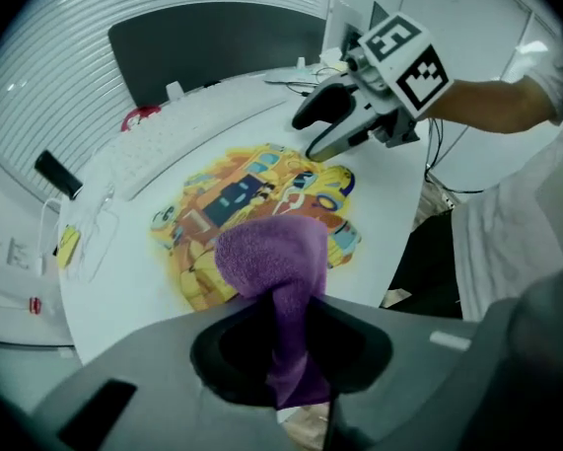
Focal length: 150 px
- what is distance of the purple terry cloth at (272,268) to the camera
[cm] A rough figure will do. Reply in plain English.
- The camera is 9 cm from the purple terry cloth at (272,268).
- Give the depth of the surface at (403,160) relative to the camera. [cm] A rough figure will do. Reply in plain English.
- 20 cm.
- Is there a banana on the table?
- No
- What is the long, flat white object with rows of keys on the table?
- A keyboard
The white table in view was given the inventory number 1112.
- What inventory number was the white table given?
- The white table was given the inventory number 1112.
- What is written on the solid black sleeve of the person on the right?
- The person's sleeve is not black; it is a light grey or white color.
- Order the surface at (188,145) and the surface at (363,115) by distance to the camera: which is closest? Reply in plain English.
- That would be the surface at (363,115).
